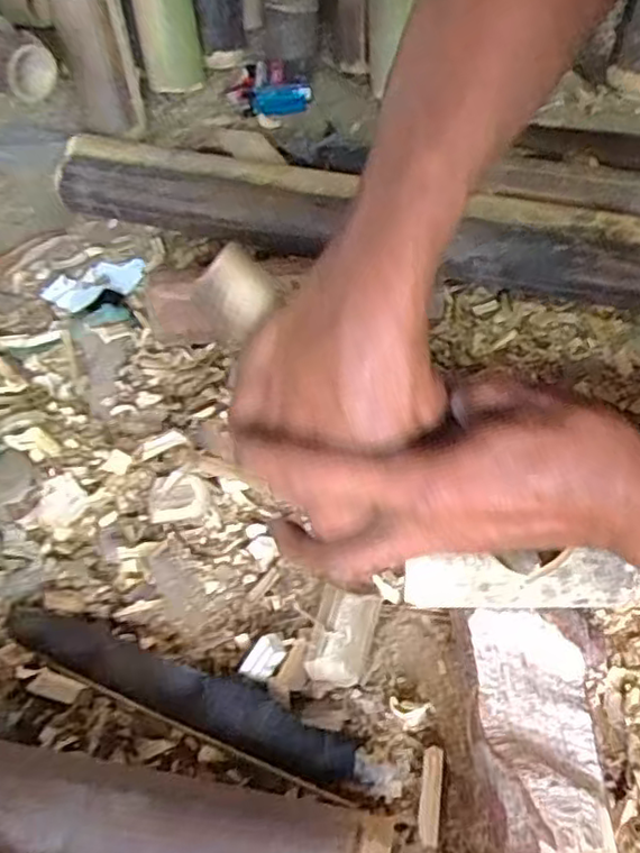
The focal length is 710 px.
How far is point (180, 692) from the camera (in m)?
0.45
